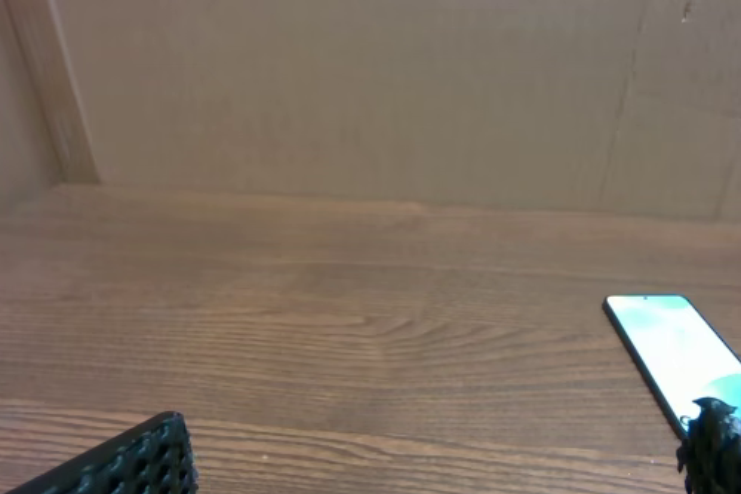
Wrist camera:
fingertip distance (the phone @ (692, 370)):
31 centimeters
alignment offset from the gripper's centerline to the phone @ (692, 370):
right: 19 centimeters; down: 14 centimeters
